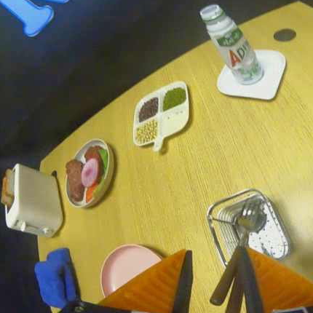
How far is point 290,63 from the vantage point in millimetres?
403

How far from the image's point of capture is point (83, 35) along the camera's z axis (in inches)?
21.34

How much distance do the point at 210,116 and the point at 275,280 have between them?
0.42 m

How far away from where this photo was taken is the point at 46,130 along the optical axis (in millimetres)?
839

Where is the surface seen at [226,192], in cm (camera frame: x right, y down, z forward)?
(11.4, 6.9, 37.6)

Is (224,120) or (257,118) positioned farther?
(224,120)

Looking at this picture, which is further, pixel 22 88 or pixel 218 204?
pixel 22 88

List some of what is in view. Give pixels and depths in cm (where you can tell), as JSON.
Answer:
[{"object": "wire cutlery holder", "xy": [271, 237]}, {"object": "blue cloth", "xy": [55, 277], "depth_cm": 49.3}, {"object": "divided dish", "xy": [160, 112], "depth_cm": 55.6}, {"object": "pink plate", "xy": [127, 265], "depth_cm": 42.8}, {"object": "bottle", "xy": [232, 44], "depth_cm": 35.1}, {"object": "white toaster", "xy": [32, 201], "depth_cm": 60.4}]

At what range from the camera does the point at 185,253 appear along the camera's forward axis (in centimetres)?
13.5

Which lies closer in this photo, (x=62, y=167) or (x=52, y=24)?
(x=52, y=24)

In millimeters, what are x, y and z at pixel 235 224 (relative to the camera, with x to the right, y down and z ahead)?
(111, 114, 319)

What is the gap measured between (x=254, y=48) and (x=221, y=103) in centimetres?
19.7

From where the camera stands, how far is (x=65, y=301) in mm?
459

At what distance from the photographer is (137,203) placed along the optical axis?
49.7 cm

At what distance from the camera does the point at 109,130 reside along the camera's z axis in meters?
0.70

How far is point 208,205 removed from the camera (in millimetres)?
388

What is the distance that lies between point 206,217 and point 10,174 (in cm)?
60.4
